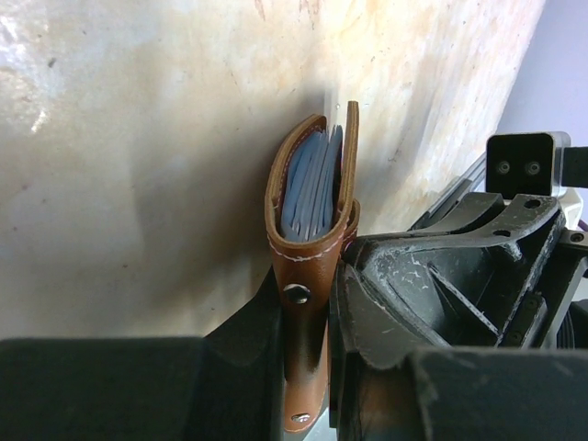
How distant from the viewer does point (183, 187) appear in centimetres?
10.3

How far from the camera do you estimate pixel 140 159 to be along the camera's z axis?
0.089 m

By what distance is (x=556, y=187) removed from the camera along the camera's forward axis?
8.99 inches

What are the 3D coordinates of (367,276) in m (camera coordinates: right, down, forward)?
(0.027, 0.020, 0.142)

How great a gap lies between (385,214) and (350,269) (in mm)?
147

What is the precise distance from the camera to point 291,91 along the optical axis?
125 mm

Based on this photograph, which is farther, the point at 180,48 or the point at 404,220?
the point at 404,220

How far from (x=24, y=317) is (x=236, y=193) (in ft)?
0.203

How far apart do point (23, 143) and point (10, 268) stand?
0.078 feet

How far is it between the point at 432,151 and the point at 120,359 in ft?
1.048

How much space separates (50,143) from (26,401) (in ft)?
0.176

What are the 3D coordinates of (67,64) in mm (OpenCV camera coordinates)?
(-38, -27, 69)

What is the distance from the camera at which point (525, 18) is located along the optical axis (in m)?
0.449

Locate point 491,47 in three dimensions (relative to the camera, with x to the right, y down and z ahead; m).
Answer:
(0.180, -0.159, 0.352)

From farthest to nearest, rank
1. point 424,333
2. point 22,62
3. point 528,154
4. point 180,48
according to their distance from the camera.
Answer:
point 528,154 → point 424,333 → point 180,48 → point 22,62

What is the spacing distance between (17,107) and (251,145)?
2.48 inches

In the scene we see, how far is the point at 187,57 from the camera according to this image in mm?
88

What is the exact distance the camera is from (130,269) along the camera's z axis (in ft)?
0.326

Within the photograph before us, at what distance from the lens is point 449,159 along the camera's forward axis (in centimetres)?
39.5

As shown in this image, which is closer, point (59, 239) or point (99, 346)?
point (99, 346)

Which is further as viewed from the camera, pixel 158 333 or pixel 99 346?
pixel 158 333

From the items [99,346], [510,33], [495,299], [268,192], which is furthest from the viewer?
[510,33]

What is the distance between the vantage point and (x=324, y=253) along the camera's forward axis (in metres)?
0.093
